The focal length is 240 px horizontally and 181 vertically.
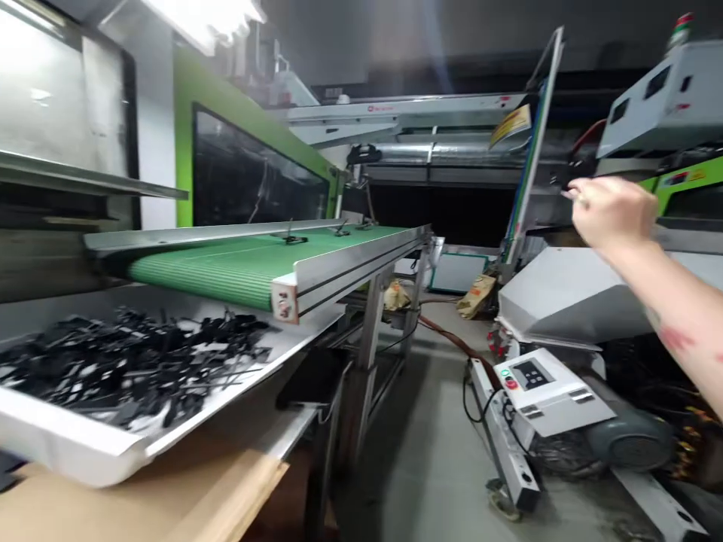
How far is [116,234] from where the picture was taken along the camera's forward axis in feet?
1.91

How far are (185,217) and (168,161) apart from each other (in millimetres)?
193

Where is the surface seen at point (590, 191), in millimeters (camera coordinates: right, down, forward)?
(246, -114, 239)

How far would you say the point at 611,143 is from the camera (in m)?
1.33

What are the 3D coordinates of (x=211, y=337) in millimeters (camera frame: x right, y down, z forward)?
(-270, 159, 455)

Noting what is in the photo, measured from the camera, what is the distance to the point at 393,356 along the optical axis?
1.39 m

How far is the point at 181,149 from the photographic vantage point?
72.2 centimetres

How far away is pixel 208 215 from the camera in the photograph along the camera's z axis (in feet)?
4.30

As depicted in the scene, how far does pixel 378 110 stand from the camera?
149.4 centimetres

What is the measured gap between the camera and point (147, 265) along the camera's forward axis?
45.5 cm

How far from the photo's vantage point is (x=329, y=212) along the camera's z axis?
1.63m

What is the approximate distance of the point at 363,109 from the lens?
1504mm

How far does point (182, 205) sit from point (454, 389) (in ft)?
5.79

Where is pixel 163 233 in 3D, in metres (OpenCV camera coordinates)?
(-0.465, -0.118, 0.599)
